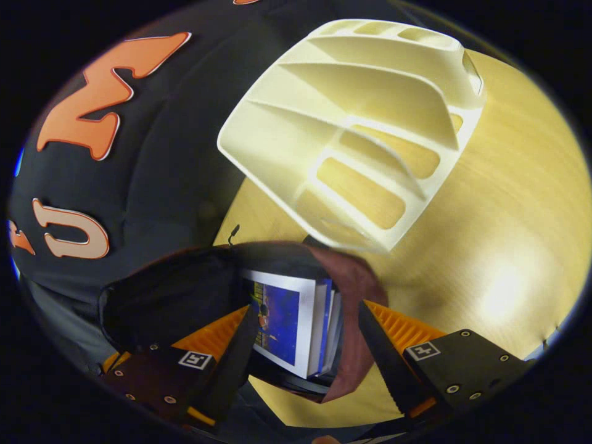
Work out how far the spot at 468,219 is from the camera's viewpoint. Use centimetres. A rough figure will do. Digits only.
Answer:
16
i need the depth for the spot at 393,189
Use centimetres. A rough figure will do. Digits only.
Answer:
23
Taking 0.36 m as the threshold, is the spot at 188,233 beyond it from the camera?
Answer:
Yes.
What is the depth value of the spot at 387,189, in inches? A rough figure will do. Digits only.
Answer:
9
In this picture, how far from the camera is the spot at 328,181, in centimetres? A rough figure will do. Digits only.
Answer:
31
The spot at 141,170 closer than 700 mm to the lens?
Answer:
Yes.
